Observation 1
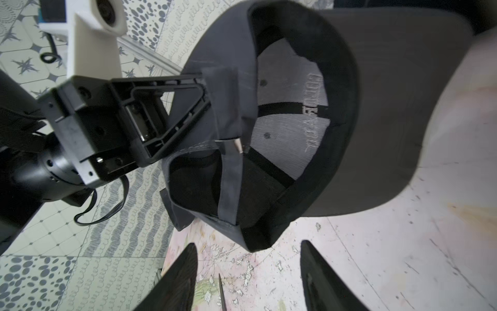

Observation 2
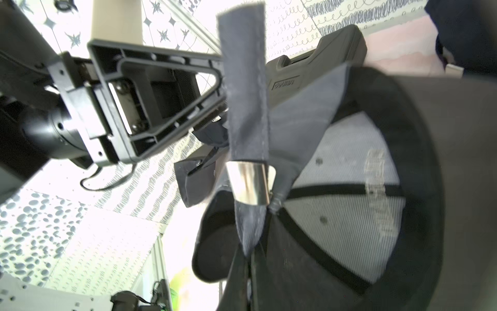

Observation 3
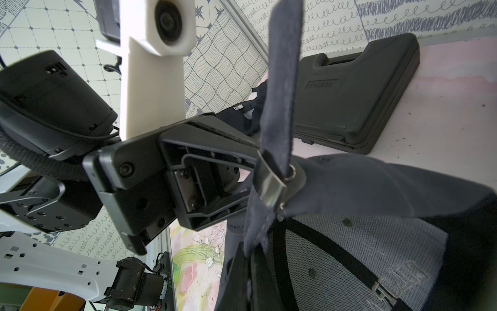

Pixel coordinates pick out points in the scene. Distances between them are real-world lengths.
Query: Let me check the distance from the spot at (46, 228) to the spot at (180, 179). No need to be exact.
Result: 176 millimeters
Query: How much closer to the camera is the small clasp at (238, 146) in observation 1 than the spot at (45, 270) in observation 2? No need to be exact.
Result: 417 millimeters
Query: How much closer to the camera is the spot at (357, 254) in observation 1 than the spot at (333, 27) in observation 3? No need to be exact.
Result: 239 millimeters
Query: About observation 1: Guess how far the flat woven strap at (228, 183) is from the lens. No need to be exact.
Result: 143 millimeters
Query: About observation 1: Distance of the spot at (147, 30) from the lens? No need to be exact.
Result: 572 millimeters
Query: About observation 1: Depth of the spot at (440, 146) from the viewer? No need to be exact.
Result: 174 millimeters
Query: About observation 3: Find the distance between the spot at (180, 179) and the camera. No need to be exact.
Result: 106 millimeters
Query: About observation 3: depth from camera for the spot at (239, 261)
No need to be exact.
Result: 78 millimeters
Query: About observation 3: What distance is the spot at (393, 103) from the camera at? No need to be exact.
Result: 274 millimeters
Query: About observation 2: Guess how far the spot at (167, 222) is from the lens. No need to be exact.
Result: 727 millimeters
